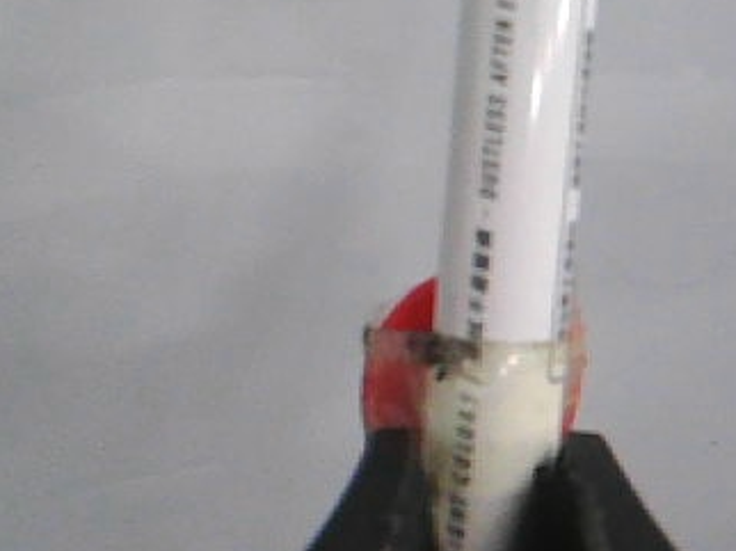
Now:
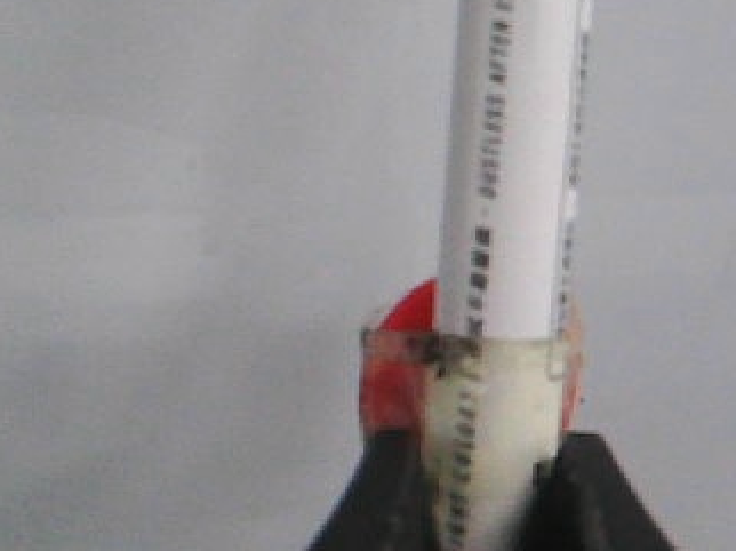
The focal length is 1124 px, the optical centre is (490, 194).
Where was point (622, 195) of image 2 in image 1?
out of view
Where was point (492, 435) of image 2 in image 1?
moved
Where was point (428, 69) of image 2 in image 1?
[626, 239]
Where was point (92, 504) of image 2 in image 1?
hidden
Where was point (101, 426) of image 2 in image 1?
hidden
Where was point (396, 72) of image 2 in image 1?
[602, 243]
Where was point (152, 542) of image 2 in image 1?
out of view
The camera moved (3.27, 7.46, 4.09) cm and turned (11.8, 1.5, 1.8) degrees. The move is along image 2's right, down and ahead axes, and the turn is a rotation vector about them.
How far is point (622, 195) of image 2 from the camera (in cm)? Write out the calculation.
Same point in image 1: out of view, so can't triangulate
Estimated depth: about 20.5 cm
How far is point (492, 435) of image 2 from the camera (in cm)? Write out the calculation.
Same point in image 1: it moved, so can't triangulate
Estimated depth: about 12.1 cm
